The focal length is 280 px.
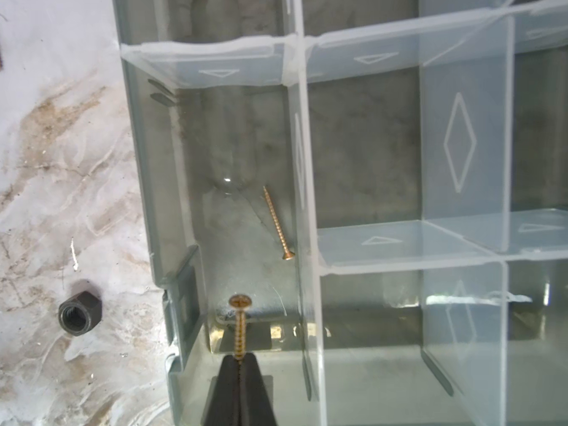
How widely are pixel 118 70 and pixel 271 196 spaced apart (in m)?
0.105

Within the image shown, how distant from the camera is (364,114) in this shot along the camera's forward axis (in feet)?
0.501

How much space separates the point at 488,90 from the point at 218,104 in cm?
11.1

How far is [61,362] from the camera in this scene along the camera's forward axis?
0.168 m

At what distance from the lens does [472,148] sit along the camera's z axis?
4.67 inches

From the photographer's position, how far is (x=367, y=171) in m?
0.158

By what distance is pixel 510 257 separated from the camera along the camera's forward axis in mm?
109

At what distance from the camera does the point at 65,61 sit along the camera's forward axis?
0.139 metres

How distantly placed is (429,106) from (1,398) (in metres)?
0.312

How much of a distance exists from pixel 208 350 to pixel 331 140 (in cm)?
13.4

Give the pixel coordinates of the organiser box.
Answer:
(142, 154)

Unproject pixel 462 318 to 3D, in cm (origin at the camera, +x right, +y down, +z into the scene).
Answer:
(7.5, 4.2, 13.6)

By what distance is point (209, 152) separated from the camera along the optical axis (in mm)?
151

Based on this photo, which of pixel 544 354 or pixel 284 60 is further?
pixel 544 354

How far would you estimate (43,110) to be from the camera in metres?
0.142

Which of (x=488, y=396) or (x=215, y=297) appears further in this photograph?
(x=215, y=297)

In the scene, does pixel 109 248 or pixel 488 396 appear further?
pixel 109 248

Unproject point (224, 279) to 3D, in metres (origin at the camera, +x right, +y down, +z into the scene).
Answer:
(-0.036, 0.036, 0.163)

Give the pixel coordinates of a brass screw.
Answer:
(240, 324)
